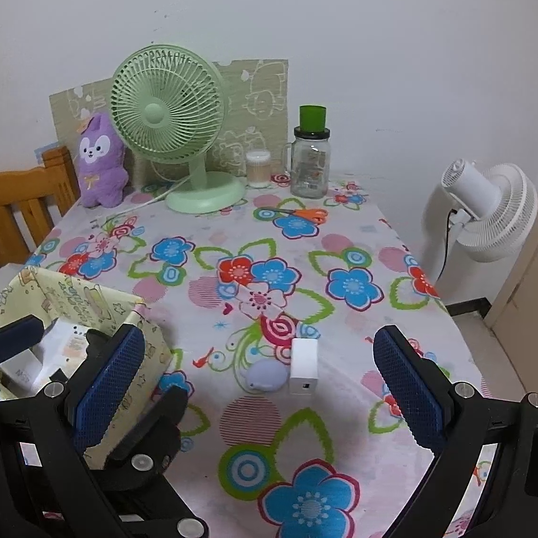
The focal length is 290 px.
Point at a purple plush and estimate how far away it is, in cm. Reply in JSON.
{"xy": [102, 163], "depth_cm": 56.1}
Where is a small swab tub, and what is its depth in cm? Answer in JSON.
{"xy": [258, 168], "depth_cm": 62.1}
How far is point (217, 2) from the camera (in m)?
0.459
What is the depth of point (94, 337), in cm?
27.1
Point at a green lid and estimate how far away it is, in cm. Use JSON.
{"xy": [312, 119], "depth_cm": 50.6}
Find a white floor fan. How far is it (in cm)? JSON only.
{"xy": [488, 211], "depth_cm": 56.2}
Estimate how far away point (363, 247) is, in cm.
45.4
